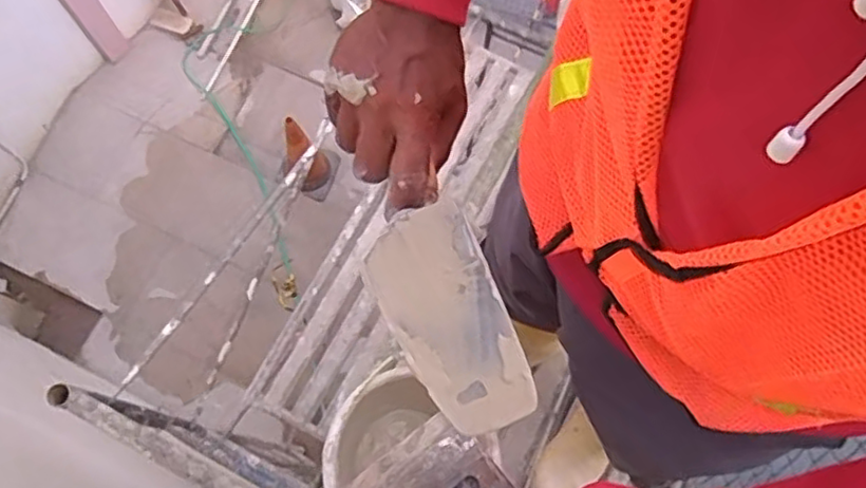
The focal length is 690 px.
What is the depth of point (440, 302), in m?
0.418
